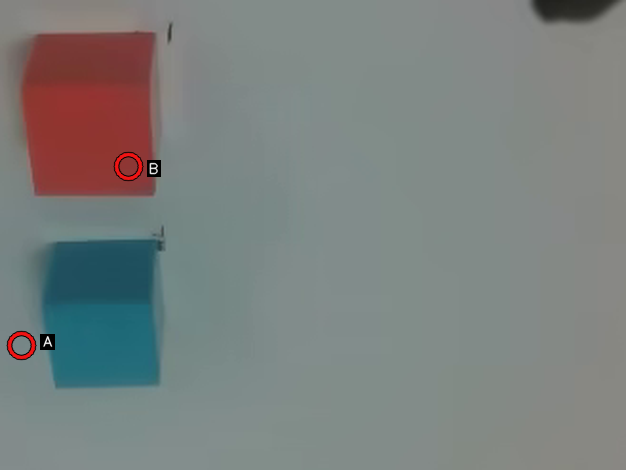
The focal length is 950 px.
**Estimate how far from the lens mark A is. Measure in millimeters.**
It's about 373 mm away.

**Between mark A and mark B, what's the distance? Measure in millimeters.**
124 mm

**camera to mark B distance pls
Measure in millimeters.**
About 287 mm.

